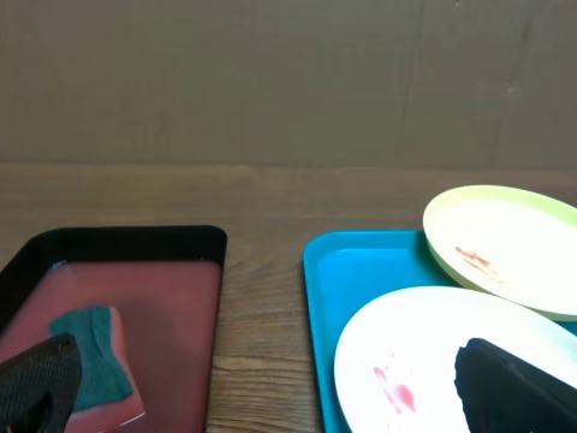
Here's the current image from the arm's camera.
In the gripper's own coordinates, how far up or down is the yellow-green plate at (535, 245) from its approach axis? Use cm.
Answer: 13.1 cm down
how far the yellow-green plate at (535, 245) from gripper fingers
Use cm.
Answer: About 41.2 cm
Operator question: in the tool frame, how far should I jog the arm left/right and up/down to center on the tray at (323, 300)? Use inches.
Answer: 1.8 in right / 5.7 in down
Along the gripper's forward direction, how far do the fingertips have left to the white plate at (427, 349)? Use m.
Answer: About 0.148 m
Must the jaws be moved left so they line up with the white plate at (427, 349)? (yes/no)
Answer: No
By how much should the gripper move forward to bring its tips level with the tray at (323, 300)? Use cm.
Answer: About 20.5 cm
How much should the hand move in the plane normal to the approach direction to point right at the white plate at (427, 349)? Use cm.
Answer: 11.8 cm right / 14.5 cm down
